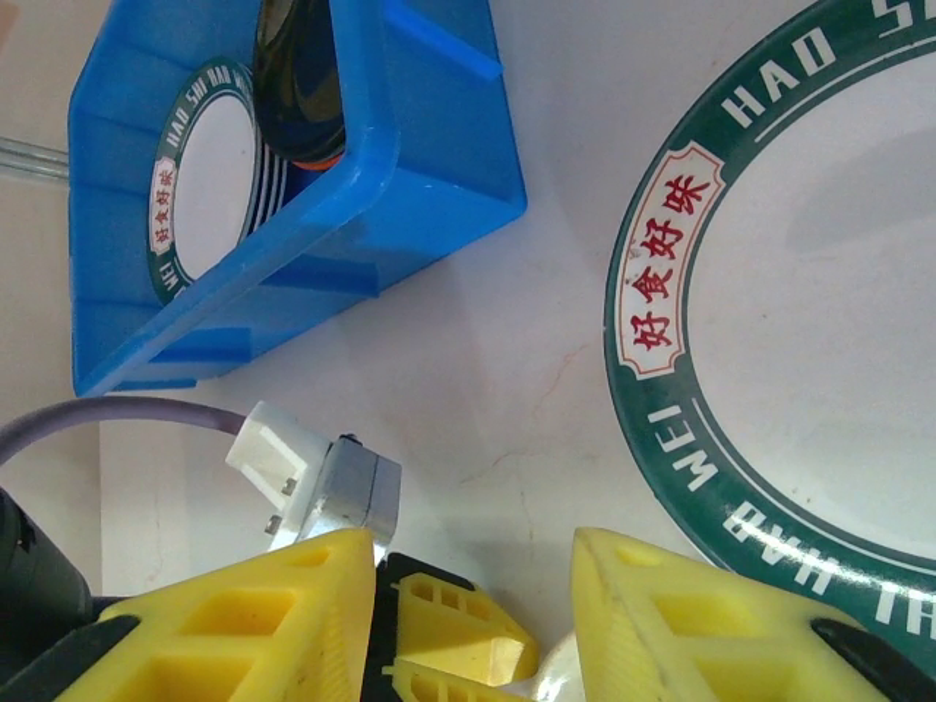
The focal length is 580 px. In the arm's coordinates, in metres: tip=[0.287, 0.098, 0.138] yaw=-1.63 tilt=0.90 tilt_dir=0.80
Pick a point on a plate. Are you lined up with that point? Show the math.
Plate: pixel (771, 299)
Where the gripper would land, going straight down: (728, 480)
Gap right in the picture ≈ 0.013 m
Gap up in the picture ≈ 0.056 m
Picture right, in the arm's axes = (cos(yaw), sin(yaw)) = (cos(-1.63), sin(-1.63)) = (-0.059, -0.998)
Picture up, in the arm's axes = (-sin(yaw), cos(yaw)) = (0.998, -0.059)
Move = gap right × picture right + gap up × picture up = 0.013 × (-0.059, -0.998) + 0.056 × (0.998, -0.059) = (0.055, -0.016) m
New position = tip + move = (0.287, 0.098) + (0.055, -0.016) = (0.342, 0.082) m
Length of the move = √(0.055² + (-0.016)²) = 0.057 m
Lined up (within 0.02 m)? 0.057 ≥ 0.02, so no
